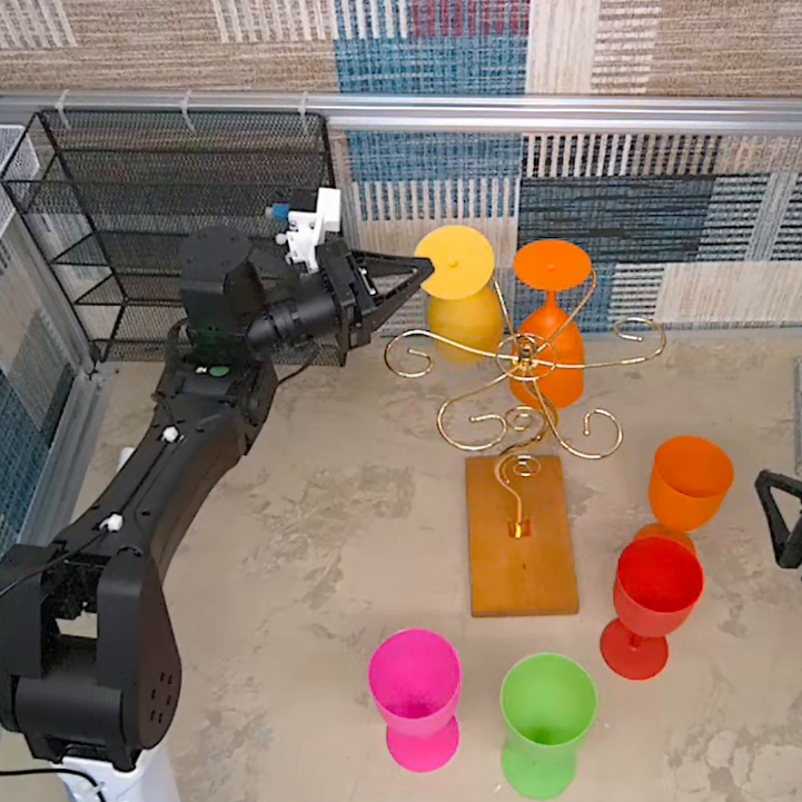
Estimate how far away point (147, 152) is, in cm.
103.1
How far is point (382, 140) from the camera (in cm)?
102.9
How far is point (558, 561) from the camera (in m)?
0.98
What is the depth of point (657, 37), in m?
0.94
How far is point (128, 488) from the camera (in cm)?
56.1
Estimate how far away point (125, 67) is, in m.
0.94
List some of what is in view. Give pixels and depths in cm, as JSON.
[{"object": "pink plastic wine glass", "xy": [415, 674], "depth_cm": 81.1}, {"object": "green plastic wine glass", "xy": [550, 703], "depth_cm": 81.1}]
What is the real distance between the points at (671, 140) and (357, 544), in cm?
62.9
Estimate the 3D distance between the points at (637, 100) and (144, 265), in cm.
68.8
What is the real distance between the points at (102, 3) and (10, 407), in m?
0.50
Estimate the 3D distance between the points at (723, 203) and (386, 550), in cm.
63.1
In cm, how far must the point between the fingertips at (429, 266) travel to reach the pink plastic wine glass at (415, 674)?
38.8
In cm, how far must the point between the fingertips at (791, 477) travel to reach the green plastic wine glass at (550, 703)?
31.5
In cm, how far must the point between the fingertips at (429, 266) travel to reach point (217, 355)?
21.1
